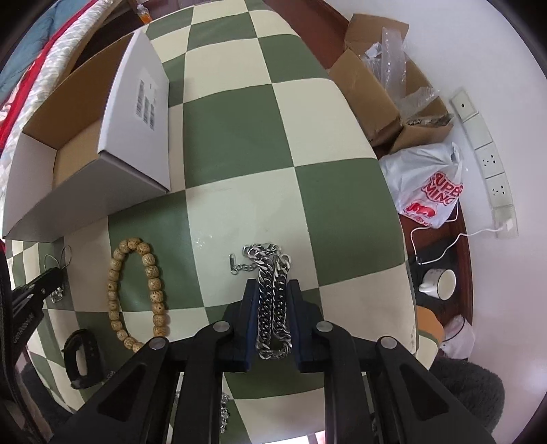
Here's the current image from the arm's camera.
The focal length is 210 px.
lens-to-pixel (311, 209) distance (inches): 5.2
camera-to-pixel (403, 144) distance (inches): 17.9
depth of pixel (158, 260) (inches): 5.1
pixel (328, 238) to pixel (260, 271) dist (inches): 1.9
